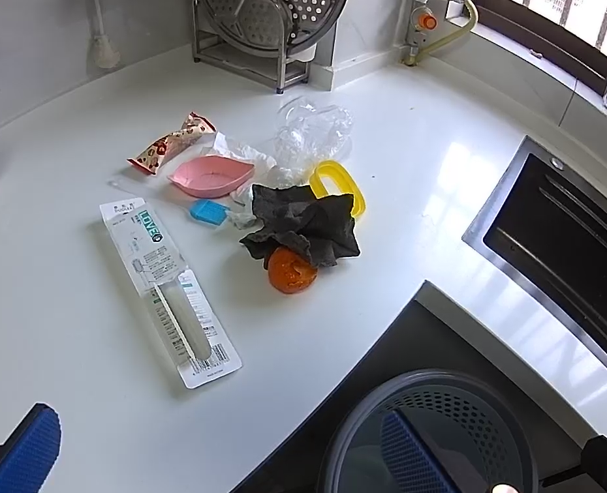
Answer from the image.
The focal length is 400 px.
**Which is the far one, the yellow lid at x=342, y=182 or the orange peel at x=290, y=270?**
The yellow lid.

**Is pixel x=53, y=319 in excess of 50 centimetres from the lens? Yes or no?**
No.

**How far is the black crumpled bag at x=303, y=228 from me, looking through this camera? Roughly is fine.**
37 centimetres.

